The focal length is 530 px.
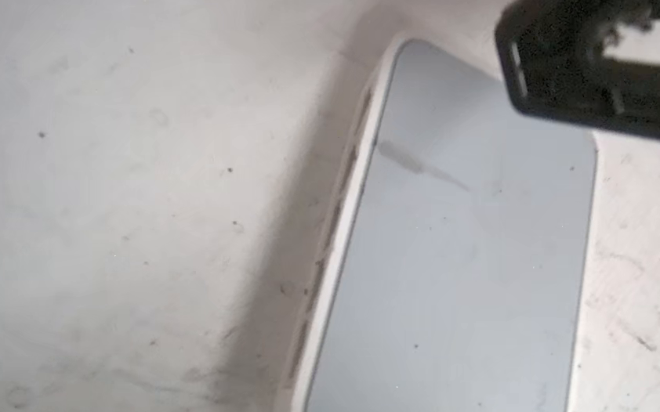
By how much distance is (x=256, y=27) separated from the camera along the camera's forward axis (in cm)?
15.1

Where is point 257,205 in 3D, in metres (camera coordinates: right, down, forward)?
(-0.017, 0.000, 0.138)

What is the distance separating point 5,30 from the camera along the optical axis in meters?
0.135

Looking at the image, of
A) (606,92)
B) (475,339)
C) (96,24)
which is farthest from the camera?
(96,24)

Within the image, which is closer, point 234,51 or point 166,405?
point 166,405

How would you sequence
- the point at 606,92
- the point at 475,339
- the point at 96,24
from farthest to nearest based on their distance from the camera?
the point at 96,24 > the point at 475,339 > the point at 606,92

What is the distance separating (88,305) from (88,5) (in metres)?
0.068

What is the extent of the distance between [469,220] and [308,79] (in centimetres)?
5.8

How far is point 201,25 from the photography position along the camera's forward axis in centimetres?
14.8

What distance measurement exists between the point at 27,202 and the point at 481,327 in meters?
0.104

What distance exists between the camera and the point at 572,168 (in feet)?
0.461

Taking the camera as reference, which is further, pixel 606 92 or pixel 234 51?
pixel 234 51

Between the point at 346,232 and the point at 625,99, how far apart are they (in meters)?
0.062

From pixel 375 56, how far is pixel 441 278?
0.227 feet

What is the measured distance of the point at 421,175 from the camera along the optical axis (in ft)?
0.418

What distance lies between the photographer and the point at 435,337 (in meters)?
0.117

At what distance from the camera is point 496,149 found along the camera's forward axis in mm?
135

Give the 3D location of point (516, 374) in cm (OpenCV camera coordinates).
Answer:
(4.5, 3.8, 11.9)

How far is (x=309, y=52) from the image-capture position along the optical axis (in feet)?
0.505

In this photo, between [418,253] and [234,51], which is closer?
[418,253]

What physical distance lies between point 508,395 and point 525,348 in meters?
0.012

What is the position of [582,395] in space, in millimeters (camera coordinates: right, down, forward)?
(76, 53, 146)

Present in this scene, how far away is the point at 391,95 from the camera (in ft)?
0.430
